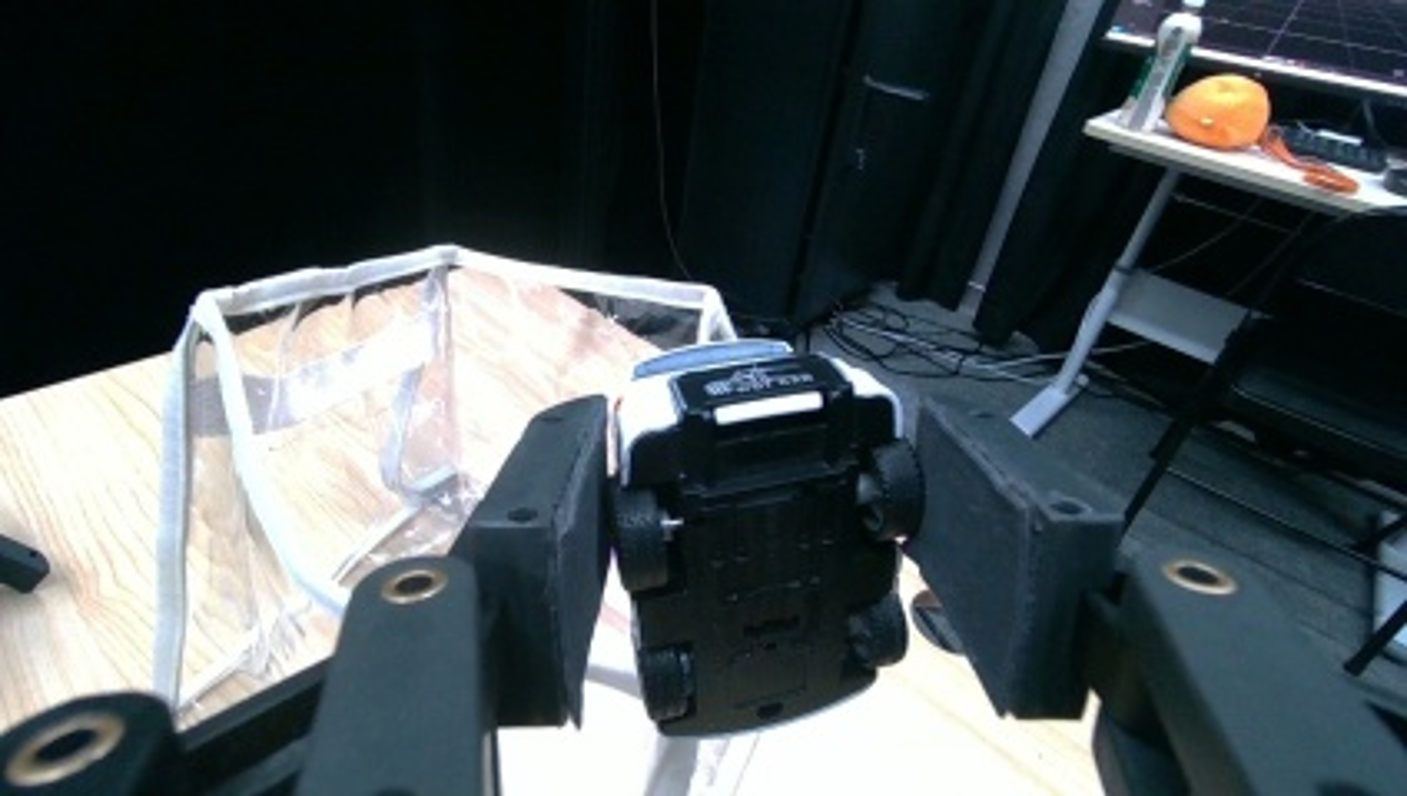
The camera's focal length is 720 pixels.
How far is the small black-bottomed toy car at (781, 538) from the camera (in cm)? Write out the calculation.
True span ≈ 3.7 cm
Edges: (615, 538), (897, 538)
Span in the image = 897 - 615 = 282 px
Depth = focal length · true span / span in the image = 720 · 3.7 / 282 = 9.4 cm
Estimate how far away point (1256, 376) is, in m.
1.26
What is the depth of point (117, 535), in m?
0.40
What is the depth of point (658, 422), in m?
0.09
